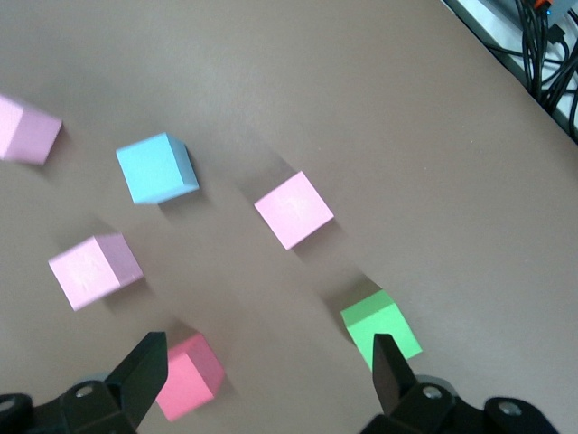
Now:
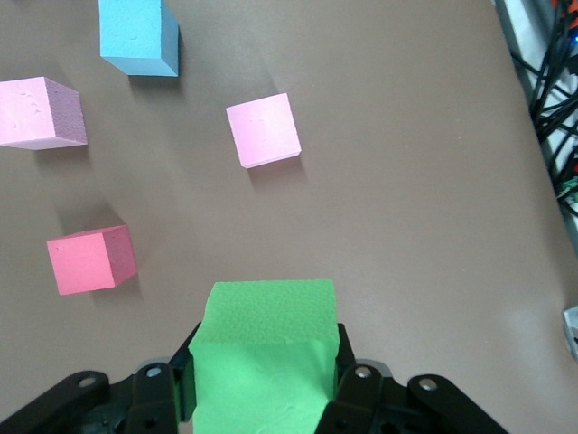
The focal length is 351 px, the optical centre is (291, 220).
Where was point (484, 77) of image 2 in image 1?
[472, 78]
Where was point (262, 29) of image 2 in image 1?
[256, 118]
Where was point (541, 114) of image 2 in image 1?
[541, 89]
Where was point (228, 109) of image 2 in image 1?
[256, 205]
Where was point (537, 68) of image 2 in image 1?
[519, 50]
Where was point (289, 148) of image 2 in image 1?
[322, 217]
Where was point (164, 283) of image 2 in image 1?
[252, 373]
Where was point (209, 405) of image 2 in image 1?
out of view
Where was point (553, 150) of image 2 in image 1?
[566, 115]
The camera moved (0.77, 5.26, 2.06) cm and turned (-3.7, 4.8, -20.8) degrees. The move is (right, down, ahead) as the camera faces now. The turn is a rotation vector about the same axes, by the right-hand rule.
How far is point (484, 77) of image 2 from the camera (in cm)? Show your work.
In image 1: (472, 78)
Lens distortion: small
Corrected for the turn = (472, 78) rotated by (3.7, -4.8, 20.8) degrees = (481, 126)
Parallax in y = 126 - 77 = 49 px
Pixels from centre = 126 - 220 = -94 px
Depth = (focal length * move down - pixels from centre * move ahead) / parallax = (351 * 5.26 - (-94) * 2.06) / 49 = (1846.26 - (-193.64)) / 49 = 2039.9 / 49 = 41.6 cm
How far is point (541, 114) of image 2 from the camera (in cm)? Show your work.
In image 1: (541, 89)
Lens distortion: small
Corrected for the turn = (541, 89) rotated by (3.7, -4.8, 20.8) degrees = (535, 161)
Parallax in y = 161 - 114 = 47 px
Pixels from centre = 161 - 220 = -59 px
Depth = (focal length * move down - pixels from centre * move ahead) / parallax = (351 * 5.26 - (-59) * 2.06) / 47 = (1846.26 - (-121.54)) / 47 = 1967.8 / 47 = 41.9 cm
